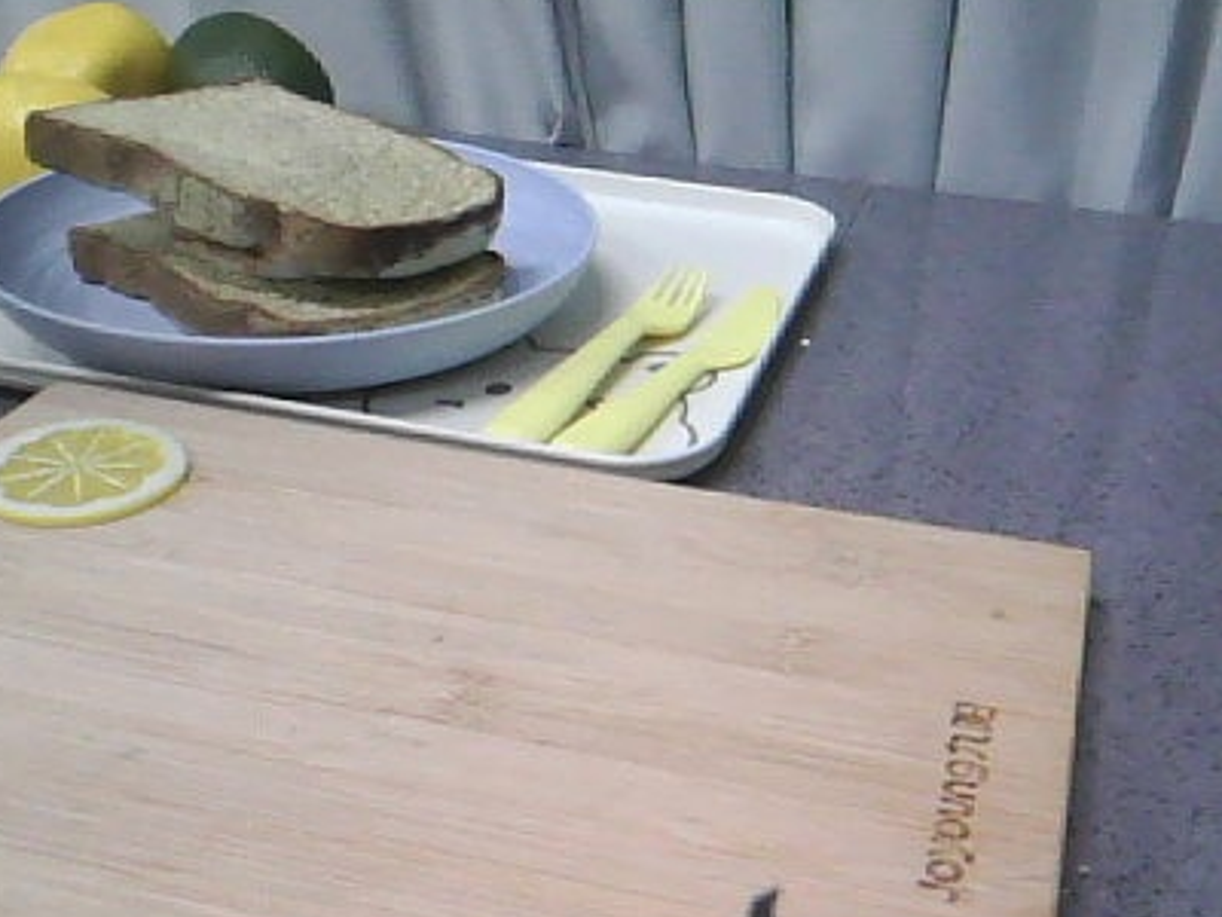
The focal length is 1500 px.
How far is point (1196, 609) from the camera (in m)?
0.439
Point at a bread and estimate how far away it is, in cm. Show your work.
Position in the image: (273, 175)
Edges: (65, 107), (473, 253)
Span in pixels = sqrt((473 - 65)^2 + (253 - 107)^2) = 433 px
Real span: about 15.3 cm
Distance = focal length * real span / span in pixels = 1500 * 15.3 / 433 = 53.0 cm
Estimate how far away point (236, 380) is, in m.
0.494
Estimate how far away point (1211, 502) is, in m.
0.492
